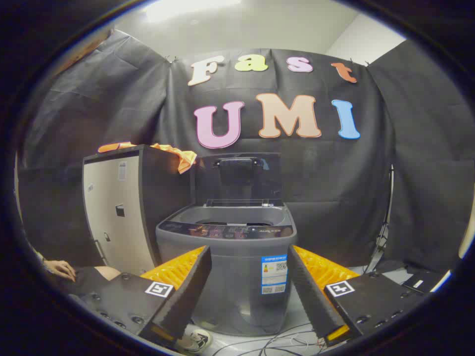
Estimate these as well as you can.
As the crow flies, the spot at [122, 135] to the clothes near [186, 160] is 50.5 centimetres.
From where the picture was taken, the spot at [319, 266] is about 9.1 centimetres away.
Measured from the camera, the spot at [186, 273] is 8.9 centimetres away.
